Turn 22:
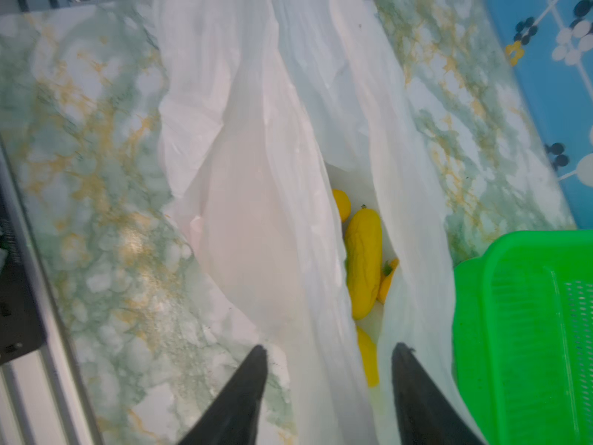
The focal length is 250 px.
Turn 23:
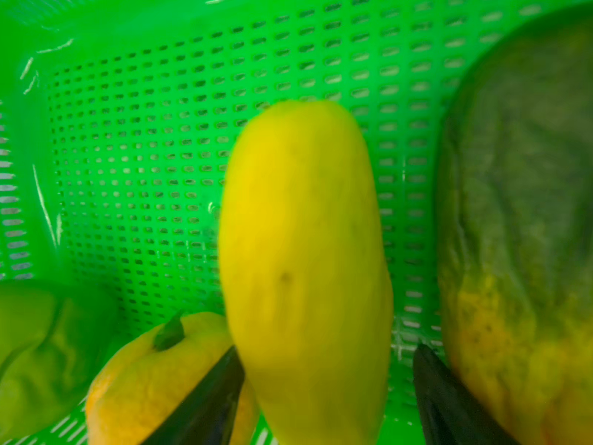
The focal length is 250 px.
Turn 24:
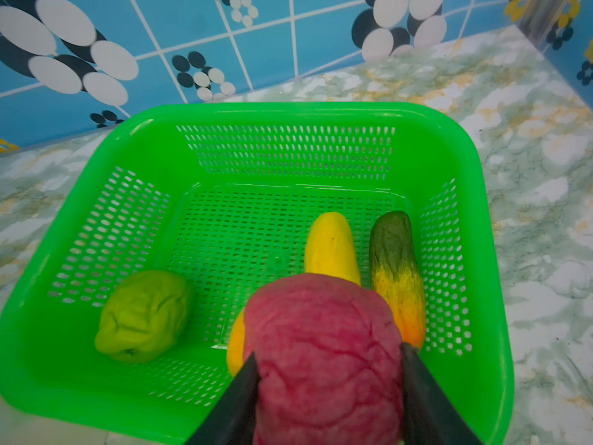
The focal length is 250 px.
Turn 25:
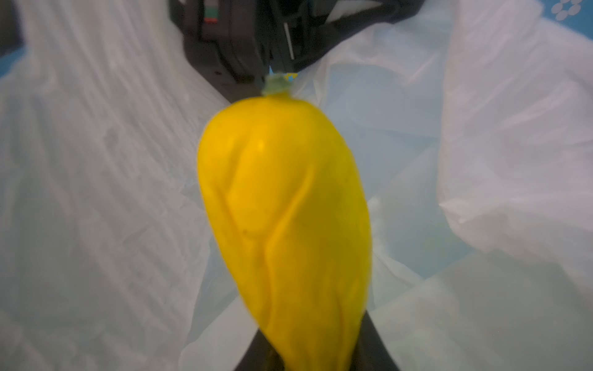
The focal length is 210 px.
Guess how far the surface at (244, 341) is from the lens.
I'd estimate 280 millimetres.
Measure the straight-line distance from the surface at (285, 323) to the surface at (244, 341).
My estimate is 285 millimetres.
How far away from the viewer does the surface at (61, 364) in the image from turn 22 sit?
I'd say 277 millimetres.
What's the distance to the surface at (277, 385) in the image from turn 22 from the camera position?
It's about 294 millimetres away.
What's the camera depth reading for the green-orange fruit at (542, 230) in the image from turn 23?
It's about 48 millimetres away.
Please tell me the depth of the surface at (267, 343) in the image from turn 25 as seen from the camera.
Somewhere near 66 millimetres.
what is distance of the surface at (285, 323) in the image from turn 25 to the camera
Roughly 64 millimetres from the viewpoint.
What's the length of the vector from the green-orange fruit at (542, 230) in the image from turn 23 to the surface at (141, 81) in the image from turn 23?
Roughly 186 millimetres.
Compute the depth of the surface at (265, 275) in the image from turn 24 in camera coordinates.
The surface at (265, 275) in the image from turn 24 sits about 286 millimetres away.
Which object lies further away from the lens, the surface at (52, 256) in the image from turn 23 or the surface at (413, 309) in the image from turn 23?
The surface at (52, 256) in the image from turn 23, I'd say.
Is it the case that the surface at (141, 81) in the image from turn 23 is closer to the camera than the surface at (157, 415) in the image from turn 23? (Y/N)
N.
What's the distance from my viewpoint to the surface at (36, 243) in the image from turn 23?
Roughly 209 millimetres from the viewpoint.
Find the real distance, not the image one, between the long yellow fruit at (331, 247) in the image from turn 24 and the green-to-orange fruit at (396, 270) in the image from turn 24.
Around 60 millimetres, point to point.
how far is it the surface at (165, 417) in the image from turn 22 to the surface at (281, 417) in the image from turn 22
Roughly 120 millimetres in a straight line.
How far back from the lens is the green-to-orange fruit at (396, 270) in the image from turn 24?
I'd say 212 millimetres.
